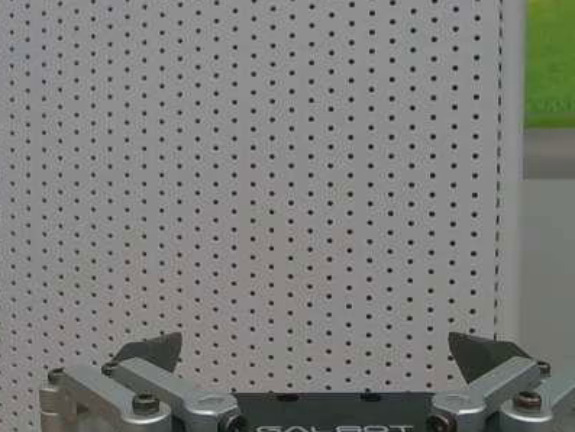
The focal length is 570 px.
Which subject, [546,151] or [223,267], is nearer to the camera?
[223,267]

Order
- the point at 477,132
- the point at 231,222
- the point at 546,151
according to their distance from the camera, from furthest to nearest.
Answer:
the point at 546,151
the point at 231,222
the point at 477,132

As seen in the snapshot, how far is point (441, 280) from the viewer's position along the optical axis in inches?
18.71

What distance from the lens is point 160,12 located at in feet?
1.671

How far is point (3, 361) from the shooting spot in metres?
0.551

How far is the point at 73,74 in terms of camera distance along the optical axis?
0.526m

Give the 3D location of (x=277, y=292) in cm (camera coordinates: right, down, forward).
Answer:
(-0.9, 6.7, 50.1)

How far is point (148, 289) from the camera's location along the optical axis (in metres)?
0.522

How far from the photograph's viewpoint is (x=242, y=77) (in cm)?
49.8

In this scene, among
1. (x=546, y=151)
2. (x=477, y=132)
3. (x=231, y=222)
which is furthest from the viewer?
(x=546, y=151)

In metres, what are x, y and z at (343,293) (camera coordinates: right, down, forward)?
(0.049, 0.067, 0.490)

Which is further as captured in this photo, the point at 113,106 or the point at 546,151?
the point at 546,151

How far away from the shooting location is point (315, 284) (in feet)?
1.622

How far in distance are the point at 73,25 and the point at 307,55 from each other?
223 mm

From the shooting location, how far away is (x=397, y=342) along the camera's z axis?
0.484m

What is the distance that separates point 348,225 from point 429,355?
129 mm

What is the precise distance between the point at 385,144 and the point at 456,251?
0.351ft

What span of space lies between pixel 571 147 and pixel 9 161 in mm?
848

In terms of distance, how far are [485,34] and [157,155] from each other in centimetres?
30.0

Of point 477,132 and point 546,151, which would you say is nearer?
point 477,132

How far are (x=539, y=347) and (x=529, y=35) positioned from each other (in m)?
0.527

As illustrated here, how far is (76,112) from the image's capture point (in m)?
0.527

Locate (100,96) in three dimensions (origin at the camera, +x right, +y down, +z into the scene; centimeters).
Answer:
(-17.2, -11.0, 52.2)
